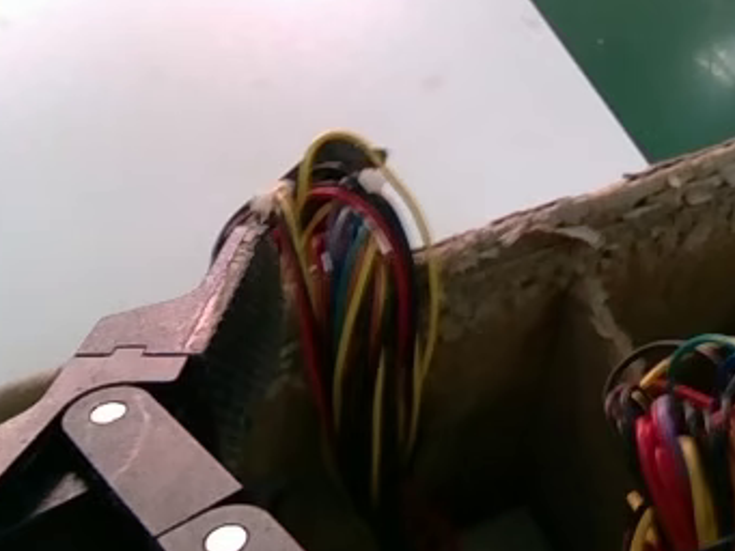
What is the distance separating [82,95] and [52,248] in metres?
0.128

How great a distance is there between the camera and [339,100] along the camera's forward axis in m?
0.633

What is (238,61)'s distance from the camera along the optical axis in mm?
661

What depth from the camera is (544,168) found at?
589mm

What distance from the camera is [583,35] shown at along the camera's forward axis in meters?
1.666

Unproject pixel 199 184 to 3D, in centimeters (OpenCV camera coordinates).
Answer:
(-10.0, -5.7, 59.3)

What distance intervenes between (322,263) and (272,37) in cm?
50.1

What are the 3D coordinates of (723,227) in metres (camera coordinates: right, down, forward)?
(0.093, -0.012, 0.235)

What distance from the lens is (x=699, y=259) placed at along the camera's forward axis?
9.46 inches

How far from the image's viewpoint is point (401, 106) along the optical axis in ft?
2.056

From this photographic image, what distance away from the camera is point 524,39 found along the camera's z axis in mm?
661

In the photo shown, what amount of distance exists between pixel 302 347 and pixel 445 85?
1.499 feet

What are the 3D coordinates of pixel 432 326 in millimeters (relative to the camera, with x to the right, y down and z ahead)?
(15, 11, 216)

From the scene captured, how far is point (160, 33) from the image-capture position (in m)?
0.681

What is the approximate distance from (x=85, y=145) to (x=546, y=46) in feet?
1.036

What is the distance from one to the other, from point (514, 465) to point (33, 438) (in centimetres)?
20.1

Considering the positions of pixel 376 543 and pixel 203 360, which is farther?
pixel 376 543

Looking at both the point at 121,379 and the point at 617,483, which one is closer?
the point at 121,379

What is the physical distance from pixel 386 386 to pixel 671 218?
8.3 centimetres

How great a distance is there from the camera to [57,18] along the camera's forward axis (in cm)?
69.5
